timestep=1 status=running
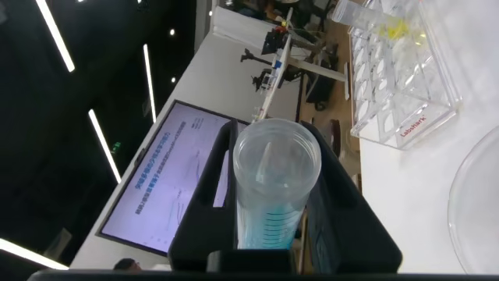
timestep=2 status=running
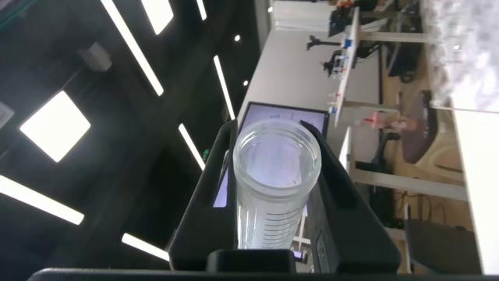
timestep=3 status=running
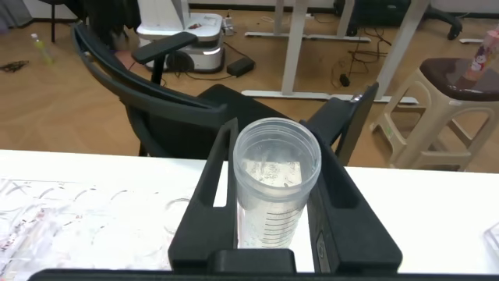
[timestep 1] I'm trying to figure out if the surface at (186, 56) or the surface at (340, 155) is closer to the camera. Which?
surface at (340, 155)
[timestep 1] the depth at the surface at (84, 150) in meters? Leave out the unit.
3.91
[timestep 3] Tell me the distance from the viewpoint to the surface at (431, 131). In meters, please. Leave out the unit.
1.07
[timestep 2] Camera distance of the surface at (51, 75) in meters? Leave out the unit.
2.55
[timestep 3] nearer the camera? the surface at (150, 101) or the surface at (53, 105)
surface at (150, 101)
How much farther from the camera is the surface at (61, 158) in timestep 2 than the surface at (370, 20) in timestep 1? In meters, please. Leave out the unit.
2.01
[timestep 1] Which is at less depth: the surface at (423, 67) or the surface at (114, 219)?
surface at (423, 67)
